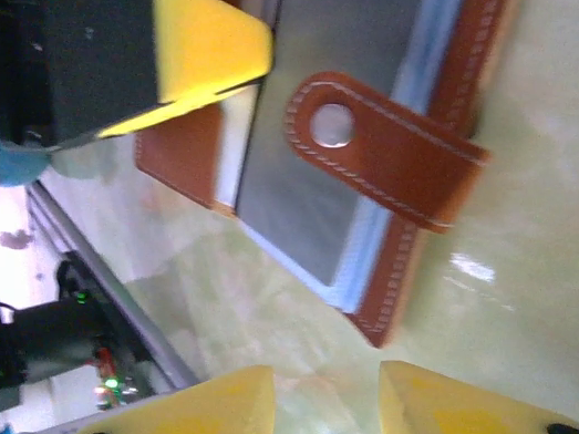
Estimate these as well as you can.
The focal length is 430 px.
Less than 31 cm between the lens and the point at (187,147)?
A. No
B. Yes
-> B.
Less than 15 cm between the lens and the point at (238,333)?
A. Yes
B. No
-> B.
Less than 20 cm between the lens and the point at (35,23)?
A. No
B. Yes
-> B.
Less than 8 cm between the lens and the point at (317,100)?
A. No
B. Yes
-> A.
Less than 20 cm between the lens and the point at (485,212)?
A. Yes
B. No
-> A.
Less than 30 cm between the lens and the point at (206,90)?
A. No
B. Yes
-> B.
